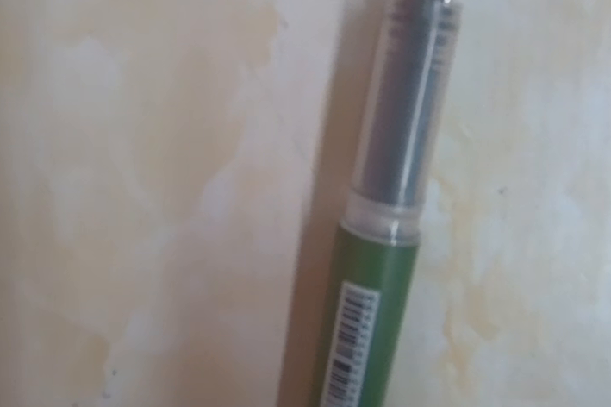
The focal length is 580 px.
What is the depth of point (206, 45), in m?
0.087
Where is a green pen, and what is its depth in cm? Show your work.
Position in the image: (378, 233)
Edges: (329, 280), (407, 294)
Span in the image = sqrt((407 - 329)**2 + (294 - 280)**2) = 79 px
Actual span ~ 1.2 cm
Distance = focal length * actual span / span in the image = 580 * 1.2 / 79 = 8.8 cm
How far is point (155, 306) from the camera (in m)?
0.095
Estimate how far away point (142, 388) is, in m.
0.097
